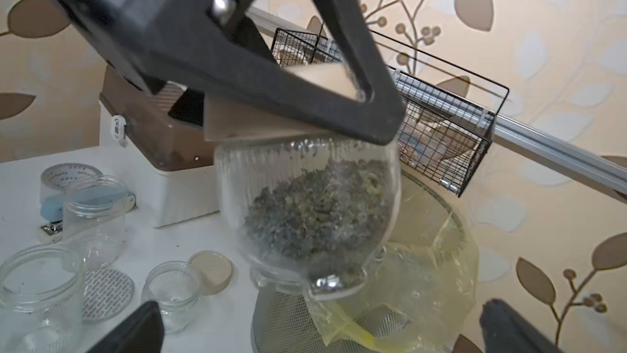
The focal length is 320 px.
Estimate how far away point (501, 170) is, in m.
0.563
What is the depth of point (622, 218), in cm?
49.7
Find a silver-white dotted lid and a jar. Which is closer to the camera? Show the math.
Silver-white dotted lid: at (108, 284), depth ≈ 51.4 cm
Jar: at (35, 294), depth ≈ 34.8 cm
Depths: 34.8 < 51.4
Closer: jar
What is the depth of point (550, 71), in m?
0.511
